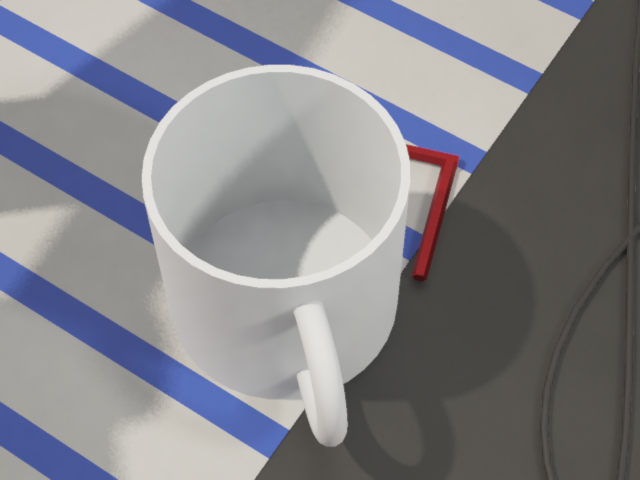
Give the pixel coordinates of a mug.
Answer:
(280, 214)

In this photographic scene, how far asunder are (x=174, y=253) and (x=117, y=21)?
19.5 centimetres

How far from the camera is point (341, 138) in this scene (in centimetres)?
45.5

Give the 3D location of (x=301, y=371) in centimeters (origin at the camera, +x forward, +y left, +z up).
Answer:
(44.2, 0.7, -4.7)

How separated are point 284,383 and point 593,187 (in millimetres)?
158

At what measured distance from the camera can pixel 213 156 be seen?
0.462 m

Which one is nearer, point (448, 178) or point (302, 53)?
point (448, 178)

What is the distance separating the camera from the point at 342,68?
1.783 ft

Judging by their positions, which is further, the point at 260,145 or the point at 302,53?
the point at 302,53

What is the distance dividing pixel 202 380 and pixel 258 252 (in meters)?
0.057

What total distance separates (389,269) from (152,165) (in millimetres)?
87

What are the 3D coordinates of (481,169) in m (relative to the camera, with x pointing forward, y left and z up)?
(0.517, -0.067, 0.029)

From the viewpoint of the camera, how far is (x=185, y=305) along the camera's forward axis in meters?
0.427

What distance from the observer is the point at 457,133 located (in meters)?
0.525

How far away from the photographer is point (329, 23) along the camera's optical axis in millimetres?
556

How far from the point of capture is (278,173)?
0.487 metres

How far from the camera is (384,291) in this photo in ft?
1.416

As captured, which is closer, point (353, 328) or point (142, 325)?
point (353, 328)
